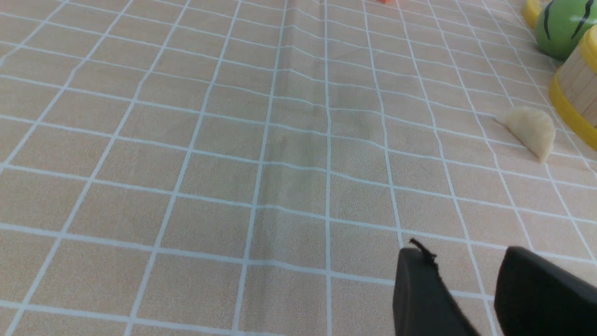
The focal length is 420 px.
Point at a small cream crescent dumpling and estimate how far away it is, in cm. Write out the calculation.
Position in the image: (529, 131)
Edge pixels: (512, 108), (553, 147)
Apparent span = √((553 - 512)² + (147 - 108)²) = 57 px
True span ≈ 5.6 cm
Distance = focal length × true span / apparent span = 420 × 5.6 / 57 = 41.3 cm
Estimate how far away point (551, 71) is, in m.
0.537
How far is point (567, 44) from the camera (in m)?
0.496
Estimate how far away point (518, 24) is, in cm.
64.0
